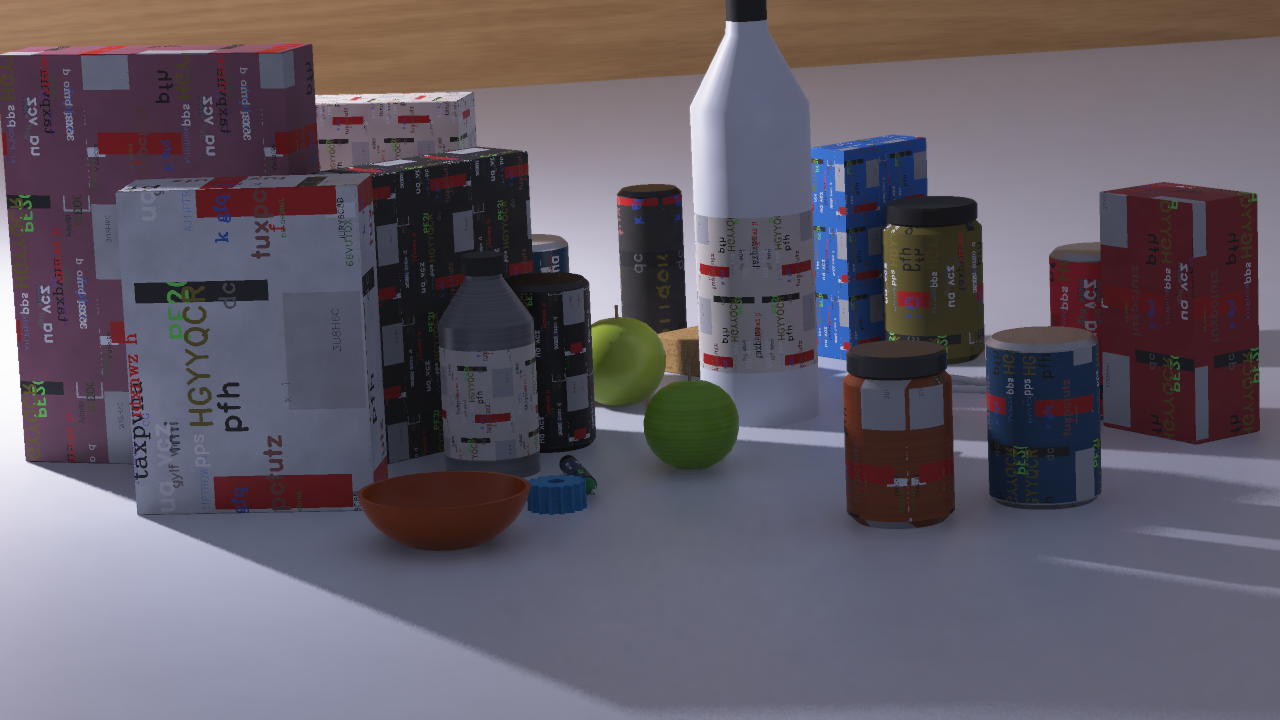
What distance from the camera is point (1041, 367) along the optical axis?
2.410 meters

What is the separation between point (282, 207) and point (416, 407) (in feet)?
0.812

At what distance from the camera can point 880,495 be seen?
238.8 cm

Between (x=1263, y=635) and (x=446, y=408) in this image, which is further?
(x=446, y=408)

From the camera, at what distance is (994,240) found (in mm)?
3552

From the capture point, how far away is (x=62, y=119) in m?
2.657

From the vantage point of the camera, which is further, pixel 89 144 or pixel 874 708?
pixel 89 144

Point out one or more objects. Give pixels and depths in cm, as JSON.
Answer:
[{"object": "box", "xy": [252, 342], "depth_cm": 249.6}, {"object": "jar", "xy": [934, 274], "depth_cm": 292.1}]

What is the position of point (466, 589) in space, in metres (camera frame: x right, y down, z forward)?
(-0.107, 0.141, 2.284)

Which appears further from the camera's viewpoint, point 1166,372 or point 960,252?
point 960,252

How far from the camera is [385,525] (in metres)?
2.373

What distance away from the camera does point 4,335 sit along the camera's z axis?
325.5cm

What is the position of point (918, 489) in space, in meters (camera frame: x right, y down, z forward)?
(0.179, 0.083, 2.385)

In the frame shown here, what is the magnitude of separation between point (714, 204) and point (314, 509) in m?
0.402

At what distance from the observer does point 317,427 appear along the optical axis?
2.503 metres

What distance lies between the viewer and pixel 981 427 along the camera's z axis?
106.22 inches

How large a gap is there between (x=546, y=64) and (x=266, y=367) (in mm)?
2584

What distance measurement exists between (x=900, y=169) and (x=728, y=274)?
319mm
